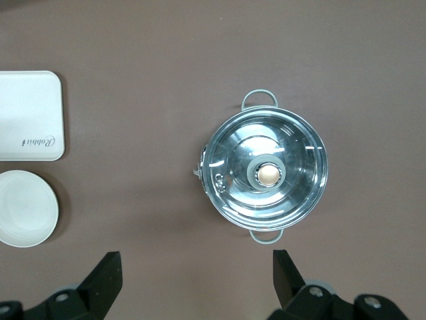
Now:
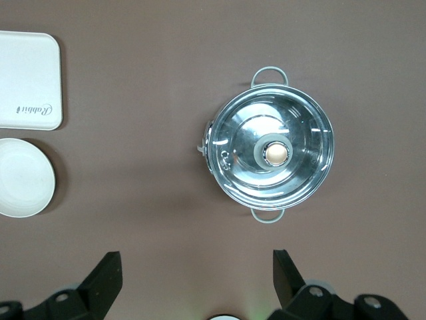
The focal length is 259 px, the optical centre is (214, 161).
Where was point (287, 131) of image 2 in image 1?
[283, 149]
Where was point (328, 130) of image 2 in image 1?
[321, 147]
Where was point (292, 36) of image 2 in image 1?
[281, 58]
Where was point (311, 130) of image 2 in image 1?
[305, 148]
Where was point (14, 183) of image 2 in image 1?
[20, 213]
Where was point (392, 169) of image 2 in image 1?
[393, 182]
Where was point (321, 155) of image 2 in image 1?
[315, 174]
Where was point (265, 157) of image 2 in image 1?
[257, 178]
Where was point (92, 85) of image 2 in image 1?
[92, 115]
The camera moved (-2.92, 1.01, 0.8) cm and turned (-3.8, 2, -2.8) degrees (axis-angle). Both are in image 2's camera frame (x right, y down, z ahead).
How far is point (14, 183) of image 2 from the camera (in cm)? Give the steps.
In image 1: (20, 213)
Lens distortion: small
Corrected for the turn = (20, 213) rotated by (3.8, -2, 2.8) degrees = (6, 187)
Parallax in x = 6 - 14 = -8 px, too small to triangulate
Estimated depth ≈ 64.4 cm
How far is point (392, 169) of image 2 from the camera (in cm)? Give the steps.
In image 1: (393, 182)
Lens distortion: small
Corrected for the turn = (393, 182) rotated by (3.8, -2, 2.8) degrees = (378, 173)
Parallax in x = 378 - 392 = -14 px
Pixels from centre = 378 - 214 = 164 px
Depth = (focal length × move right - pixels from centre × move ahead) / parallax = (259 × (-2.92) - 164 × 0.8) / (-14) = (-756.28 - 131.2) / (-14) = -887.48 / (-14) = 63.4 cm
